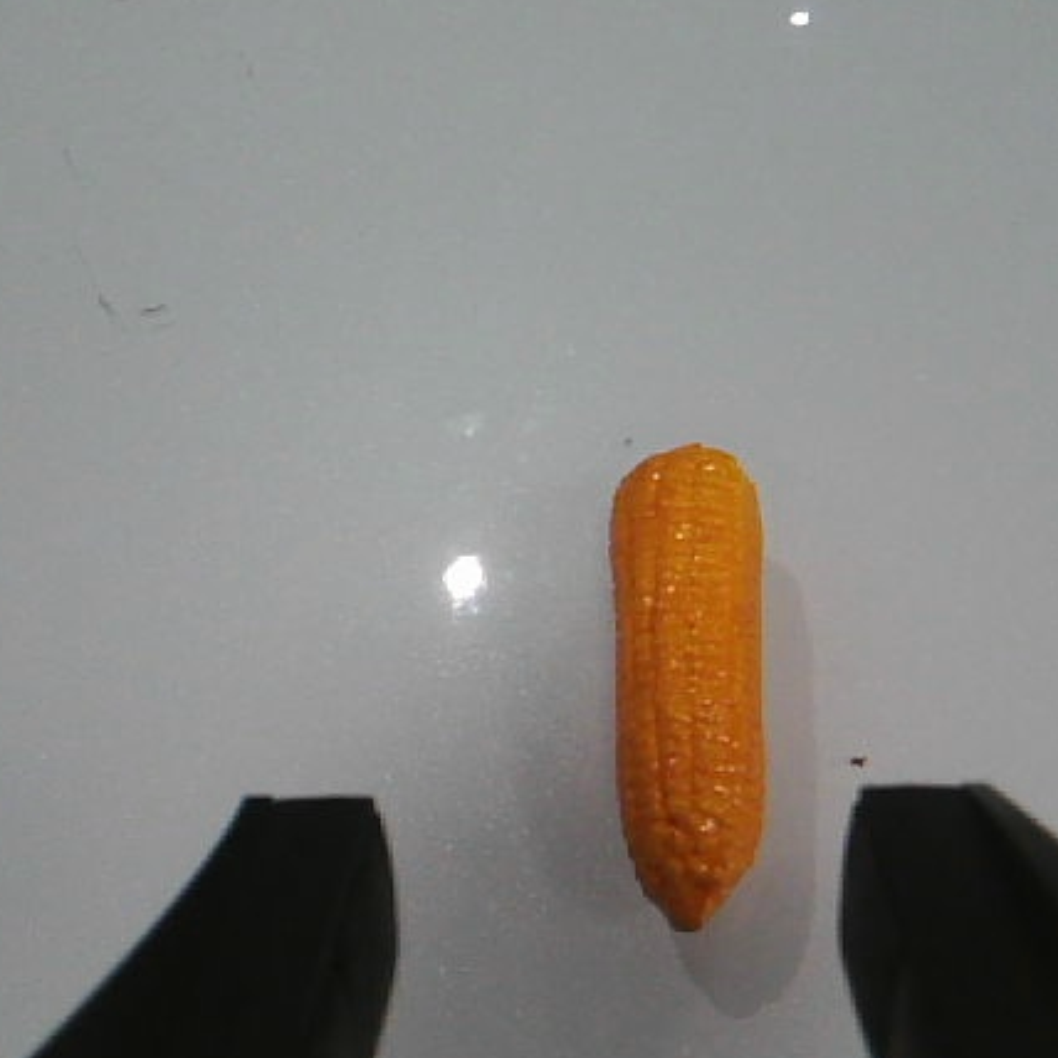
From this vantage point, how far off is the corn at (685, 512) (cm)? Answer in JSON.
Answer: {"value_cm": 34}
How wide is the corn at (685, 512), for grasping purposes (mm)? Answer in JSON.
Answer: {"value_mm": 38}
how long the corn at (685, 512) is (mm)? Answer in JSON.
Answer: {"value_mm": 134}
